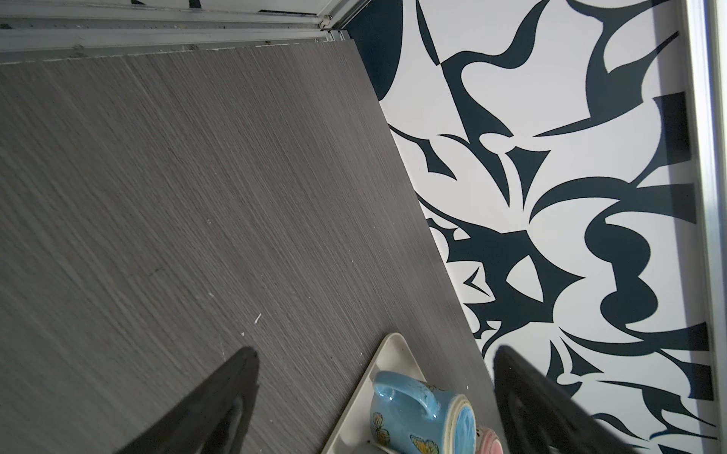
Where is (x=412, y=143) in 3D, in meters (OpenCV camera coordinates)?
(0.084, -0.142, 0.513)

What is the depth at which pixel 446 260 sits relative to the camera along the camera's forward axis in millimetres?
618

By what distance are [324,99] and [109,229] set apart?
0.283 meters

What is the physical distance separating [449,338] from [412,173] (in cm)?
34.3

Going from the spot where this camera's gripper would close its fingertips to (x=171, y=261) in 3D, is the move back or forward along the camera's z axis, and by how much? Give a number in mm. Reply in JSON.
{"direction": "forward", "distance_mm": 114}

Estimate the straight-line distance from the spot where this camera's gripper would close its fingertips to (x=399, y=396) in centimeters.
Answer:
27.7

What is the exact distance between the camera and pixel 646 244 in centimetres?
41.0

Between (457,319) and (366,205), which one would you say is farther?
(457,319)

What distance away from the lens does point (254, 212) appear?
0.878ft

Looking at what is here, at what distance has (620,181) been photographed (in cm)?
38.6

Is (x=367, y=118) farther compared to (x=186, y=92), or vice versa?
(x=367, y=118)

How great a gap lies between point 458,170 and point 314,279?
341 millimetres

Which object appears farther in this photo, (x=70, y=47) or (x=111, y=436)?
(x=70, y=47)

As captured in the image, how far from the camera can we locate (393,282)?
429mm

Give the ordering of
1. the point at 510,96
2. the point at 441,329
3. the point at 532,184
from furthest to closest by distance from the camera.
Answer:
the point at 441,329
the point at 532,184
the point at 510,96

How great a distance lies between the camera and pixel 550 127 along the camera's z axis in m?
0.395

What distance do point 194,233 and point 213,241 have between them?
0.016 meters

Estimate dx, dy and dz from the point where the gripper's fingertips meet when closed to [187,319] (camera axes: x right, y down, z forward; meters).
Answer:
(-0.153, 0.028, 0.116)

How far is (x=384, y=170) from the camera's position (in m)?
0.461

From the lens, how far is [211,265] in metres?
0.230

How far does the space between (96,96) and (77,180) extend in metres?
0.063

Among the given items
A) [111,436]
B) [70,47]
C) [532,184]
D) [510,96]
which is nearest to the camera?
[111,436]

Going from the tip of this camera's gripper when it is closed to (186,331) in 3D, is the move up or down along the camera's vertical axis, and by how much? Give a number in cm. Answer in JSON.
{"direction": "down", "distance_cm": 3.7}

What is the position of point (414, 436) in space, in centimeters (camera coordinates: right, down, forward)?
(5.1, 23.9, 29.7)

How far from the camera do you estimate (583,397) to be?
2.068ft

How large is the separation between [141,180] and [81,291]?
0.268 feet

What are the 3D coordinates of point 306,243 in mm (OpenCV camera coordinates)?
(-78, 29, 310)
